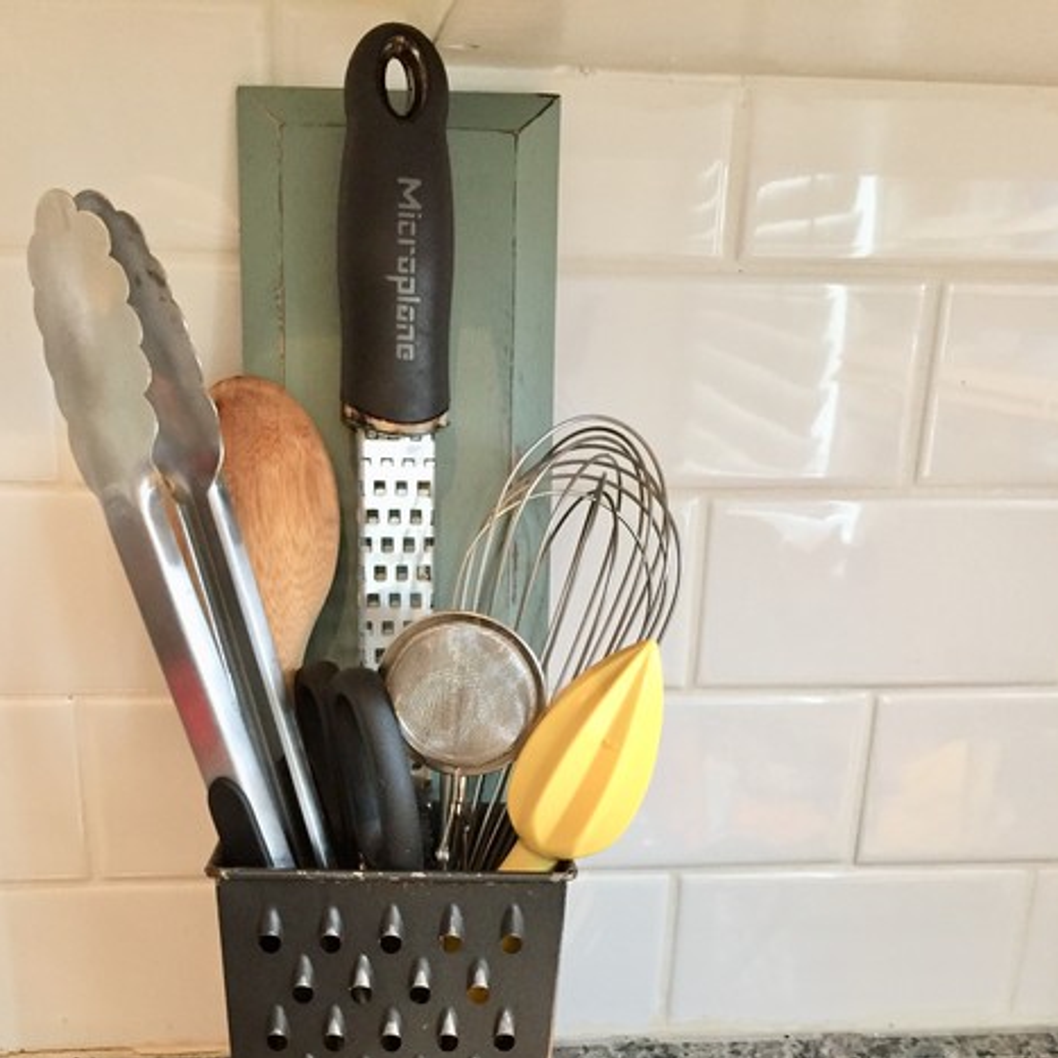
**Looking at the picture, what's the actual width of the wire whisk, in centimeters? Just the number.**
7.7

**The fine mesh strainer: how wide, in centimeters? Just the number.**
5.0

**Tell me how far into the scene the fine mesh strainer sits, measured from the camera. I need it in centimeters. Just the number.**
70.0

